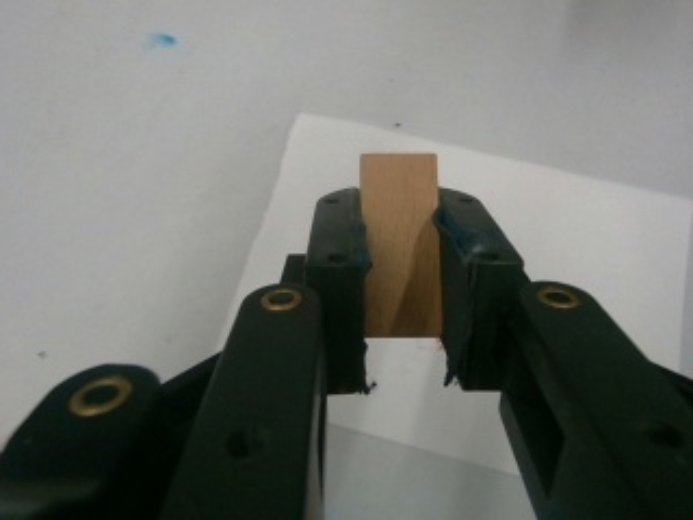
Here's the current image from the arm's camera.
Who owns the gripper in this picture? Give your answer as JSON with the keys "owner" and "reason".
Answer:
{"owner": null, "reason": "The photo doesn't show who the gripper belongs to, so I can't tell."}
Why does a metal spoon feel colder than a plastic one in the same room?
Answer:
Metal conducts heat away from your hand faster than plastic does.
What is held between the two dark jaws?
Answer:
A brown wooden block
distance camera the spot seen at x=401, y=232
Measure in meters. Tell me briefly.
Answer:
About 0.101m from the camera.
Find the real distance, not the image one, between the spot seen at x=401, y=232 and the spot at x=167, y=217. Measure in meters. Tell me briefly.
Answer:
0.108m or so.
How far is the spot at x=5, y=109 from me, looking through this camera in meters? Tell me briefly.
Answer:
Somewhere near 0.198m.
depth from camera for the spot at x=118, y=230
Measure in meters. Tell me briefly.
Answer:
Somewhere near 0.176m.
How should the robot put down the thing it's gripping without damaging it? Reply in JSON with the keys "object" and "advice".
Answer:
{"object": "wooden block", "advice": "Lower it gently until it rests on the surface, then open the jaws slowly so it doesn't drop or tip."}
